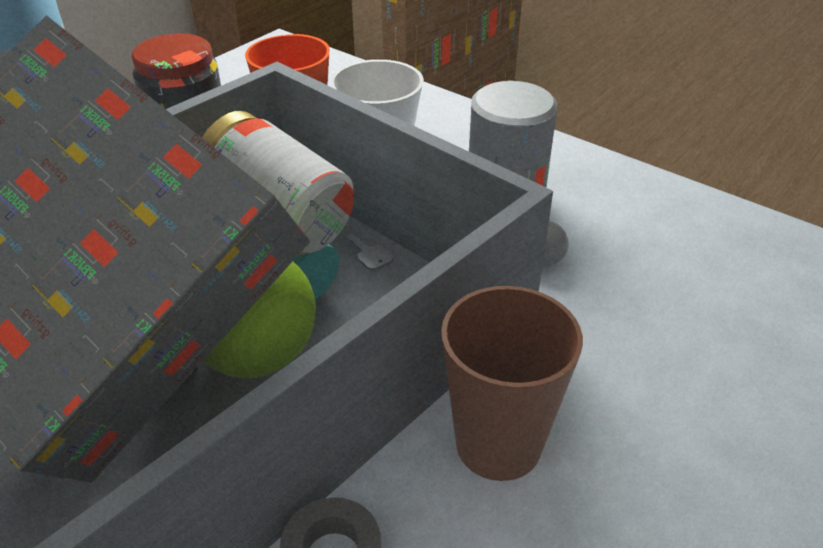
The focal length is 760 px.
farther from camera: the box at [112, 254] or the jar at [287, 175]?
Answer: The jar is further away.
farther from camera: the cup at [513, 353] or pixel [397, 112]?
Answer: Pixel [397, 112] is further away.
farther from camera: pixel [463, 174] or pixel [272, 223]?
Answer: Pixel [463, 174] is further away.
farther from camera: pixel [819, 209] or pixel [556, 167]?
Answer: Pixel [819, 209] is further away.
